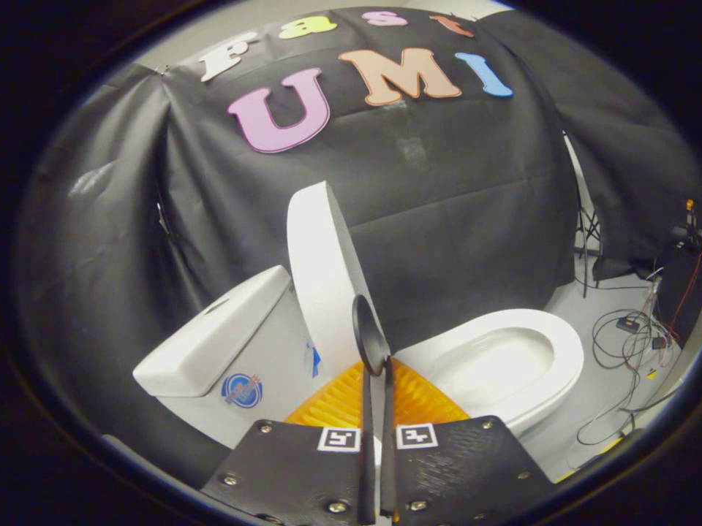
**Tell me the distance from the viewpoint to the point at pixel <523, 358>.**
383 mm

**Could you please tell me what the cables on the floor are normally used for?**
Carrying power or signals

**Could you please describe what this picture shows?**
A fisheye view from above a gripper shows a white toilet with its lid raised, in front of black cloth with colourful letters on it and with loose cables on the floor to the right.

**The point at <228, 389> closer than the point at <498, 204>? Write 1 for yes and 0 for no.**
1

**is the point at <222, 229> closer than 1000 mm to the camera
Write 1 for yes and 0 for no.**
1

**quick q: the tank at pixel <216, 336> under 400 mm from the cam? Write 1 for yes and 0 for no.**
1

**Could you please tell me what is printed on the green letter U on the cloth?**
The large letter U is actually purple or pink rather than green, and nothing appears to be printed on it.

